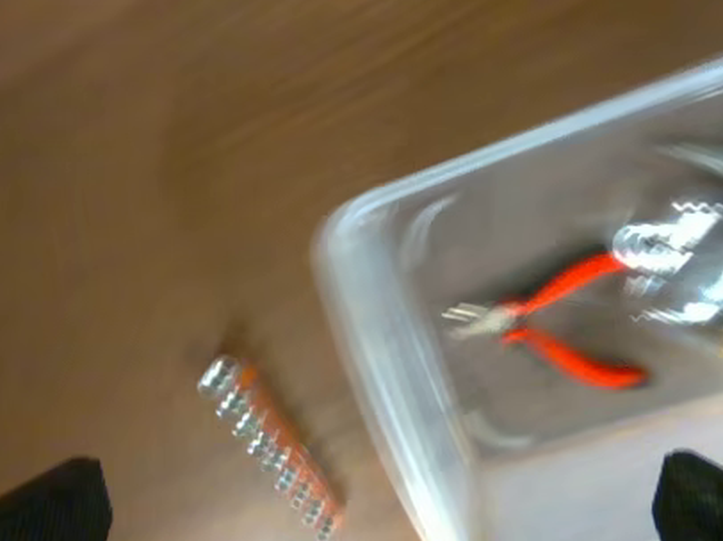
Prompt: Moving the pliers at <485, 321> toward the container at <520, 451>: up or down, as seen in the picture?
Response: down

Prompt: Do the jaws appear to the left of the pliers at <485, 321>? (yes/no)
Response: yes

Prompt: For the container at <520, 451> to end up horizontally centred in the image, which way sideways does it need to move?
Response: left

